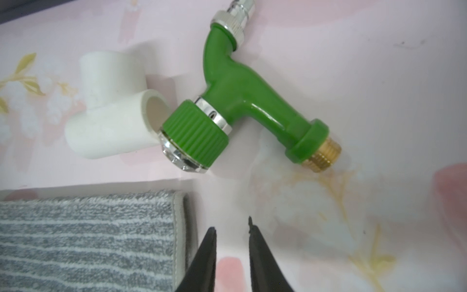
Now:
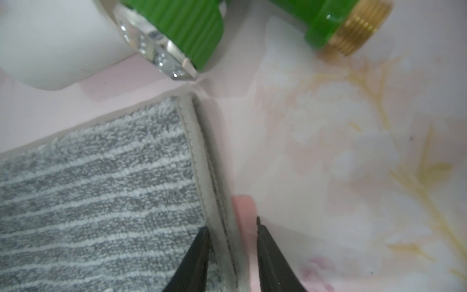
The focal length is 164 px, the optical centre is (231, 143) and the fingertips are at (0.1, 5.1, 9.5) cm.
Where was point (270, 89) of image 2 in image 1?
[260, 178]
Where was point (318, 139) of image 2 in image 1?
[294, 221]
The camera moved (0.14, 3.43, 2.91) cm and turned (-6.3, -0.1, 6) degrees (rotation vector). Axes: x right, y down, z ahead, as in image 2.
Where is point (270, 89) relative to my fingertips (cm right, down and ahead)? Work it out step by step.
Match in image 1: (260, 178)
Lens distortion: small, but non-square pixels can throw off triangulation
Depth by eye ≈ 8.8 cm
Right of the camera ≈ 2.1 cm
Down from the camera ≈ -2.7 cm
Offset = (right, down, depth) - fingertips = (2.1, -2.7, 8.8) - (0.1, 5.1, 9.5) = (2.0, -7.8, -0.7) cm
Would the fingertips close on that exact spot? no
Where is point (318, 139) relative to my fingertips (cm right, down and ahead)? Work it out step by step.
Match in image 1: (294, 221)
Lens distortion: small, but non-square pixels can throw off triangulation
Depth by eye ≈ 8.7 cm
Right of the camera = (x - centre x) · depth / focal length = (318 - 231) · 8.7 / 164 = 4.6 cm
Down from the camera = (y - centre y) · depth / focal length = (139 - 143) · 8.7 / 164 = -0.2 cm
Offset = (right, down, depth) - fingertips = (4.6, -0.2, 8.7) - (0.1, 5.1, 9.5) = (4.5, -5.3, -0.8) cm
Would the fingertips close on that exact spot? no
